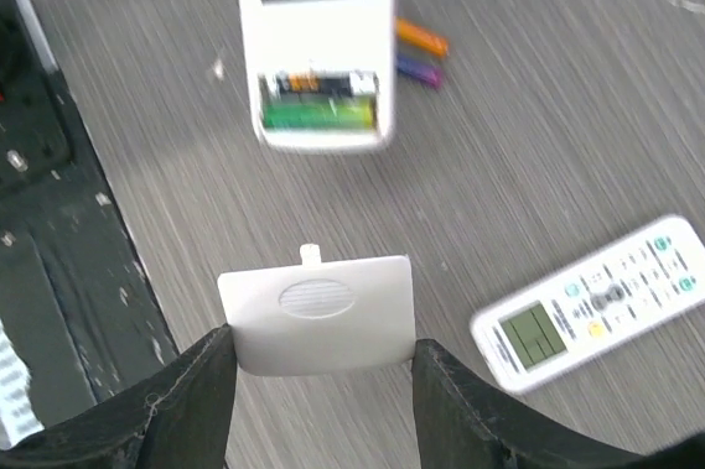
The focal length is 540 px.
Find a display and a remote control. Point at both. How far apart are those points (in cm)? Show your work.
Display: at (534, 338), depth ≈ 29.4 cm
Remote control: at (651, 276), depth ≈ 28.7 cm
Gap across the image ≈ 6.9 cm
Depth gap = 29.4 − 28.7 = 0.7 cm
Straight-line distance = √(gap across the image² + depth gap²) = √(6.9² + 0.7²) = 6.9 cm
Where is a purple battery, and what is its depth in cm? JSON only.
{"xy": [414, 67], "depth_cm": 32.8}
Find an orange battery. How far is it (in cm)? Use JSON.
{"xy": [414, 35], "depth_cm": 33.0}
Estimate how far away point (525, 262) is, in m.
0.32
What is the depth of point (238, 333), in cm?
14.2
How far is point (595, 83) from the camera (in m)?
0.32
